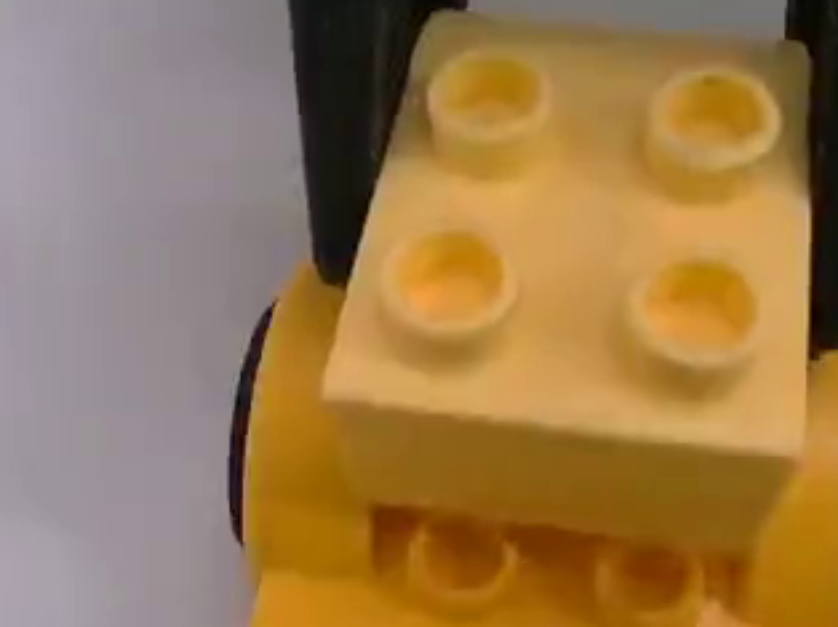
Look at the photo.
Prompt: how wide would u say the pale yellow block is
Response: About 3.3 cm.

